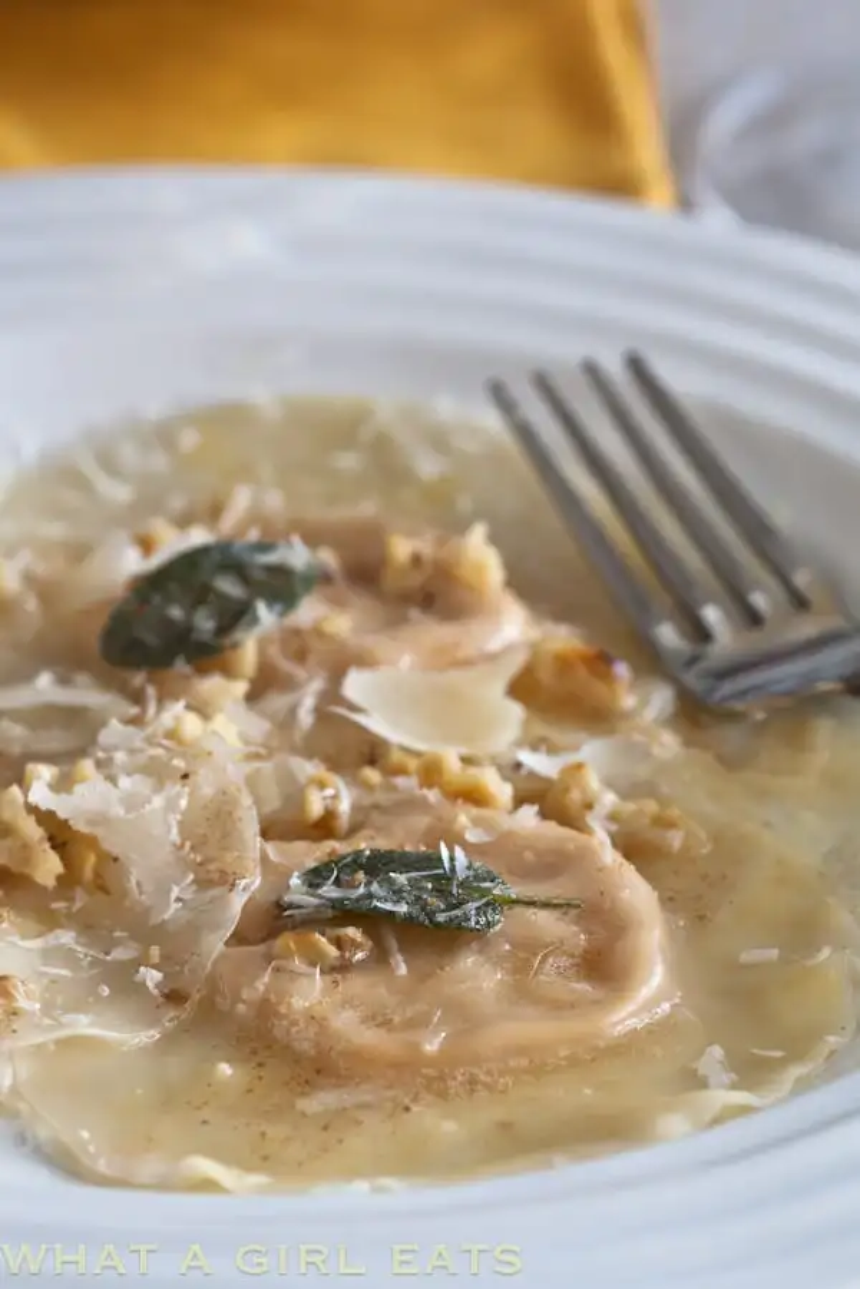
Estimate the actual length of the chopped walnut piece seen at (621, 818). Use inches. A rough figure will do.
1 inch.

Which of these two is further from the camera: the shaved parmesan cheese seen at (144, 895), the fork tine seen at (680, 500)?
The fork tine.

depth from camera for the fried sage leaf seen at (407, 890)
Use inches. A rough figure will do.
12 inches.

Is the shaved parmesan cheese seen at (144, 895) small enough across to fit a 0.73 inches opening?
No.

Estimate the physical length of the fork tine seen at (680, 500) from the picture. Use inches. A rough figure will do.
2 inches.

what depth is the toasted nut crumb seen at (445, 570) at
Use inches. A rough figure will do.
15 inches.

